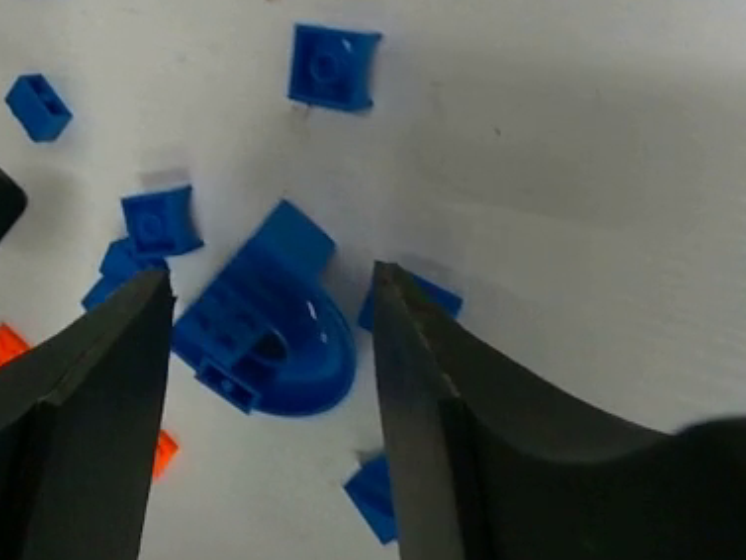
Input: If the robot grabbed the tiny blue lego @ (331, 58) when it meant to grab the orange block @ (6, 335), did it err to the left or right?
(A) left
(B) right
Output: B
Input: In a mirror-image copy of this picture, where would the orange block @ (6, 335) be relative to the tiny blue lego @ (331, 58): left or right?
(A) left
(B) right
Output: B
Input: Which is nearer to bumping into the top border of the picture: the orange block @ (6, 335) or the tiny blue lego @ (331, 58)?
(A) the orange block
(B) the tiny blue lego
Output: B
